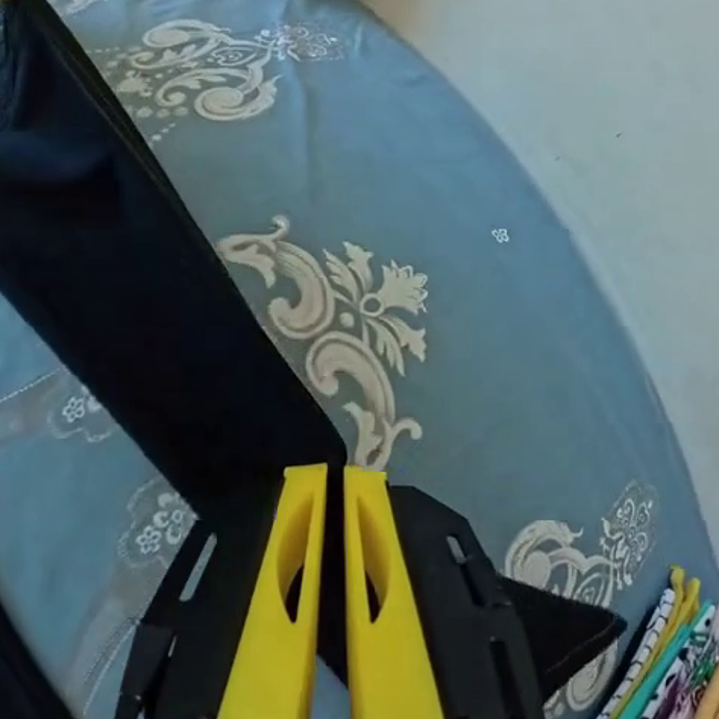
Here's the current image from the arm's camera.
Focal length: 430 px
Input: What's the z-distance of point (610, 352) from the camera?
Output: Roughly 514 millimetres.
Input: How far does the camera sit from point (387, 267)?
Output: Looks like 428 millimetres.
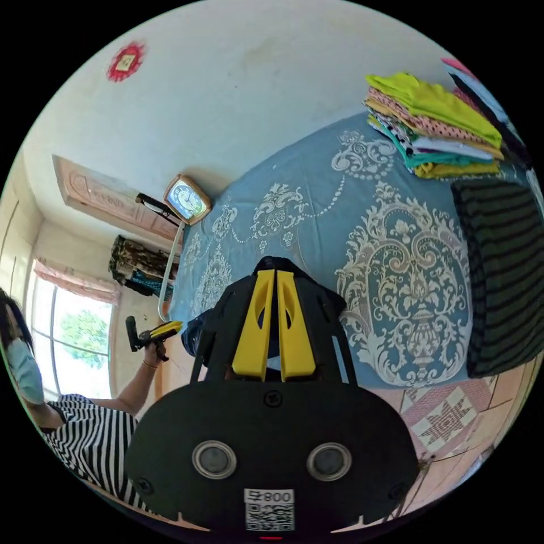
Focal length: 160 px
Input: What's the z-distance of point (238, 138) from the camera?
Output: Roughly 668 millimetres.
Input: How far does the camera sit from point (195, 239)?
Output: Looks like 1092 millimetres.
